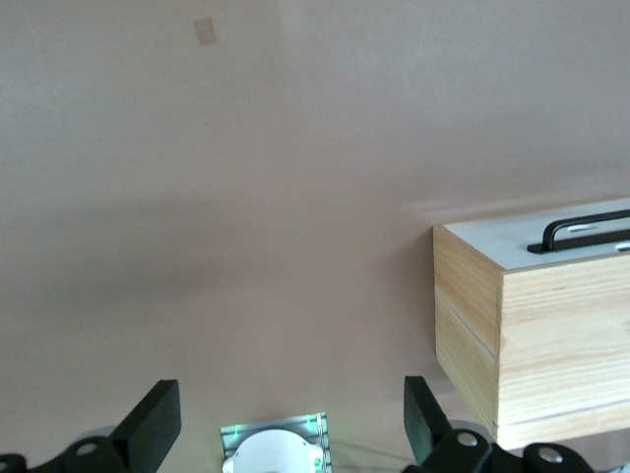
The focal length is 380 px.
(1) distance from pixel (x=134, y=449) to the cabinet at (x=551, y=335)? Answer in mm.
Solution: 477 mm.
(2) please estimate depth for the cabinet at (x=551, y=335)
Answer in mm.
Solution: 451 mm.
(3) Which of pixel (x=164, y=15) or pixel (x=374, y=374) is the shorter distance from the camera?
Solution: Pixel (x=164, y=15).
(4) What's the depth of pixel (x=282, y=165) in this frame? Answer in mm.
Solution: 556 mm.
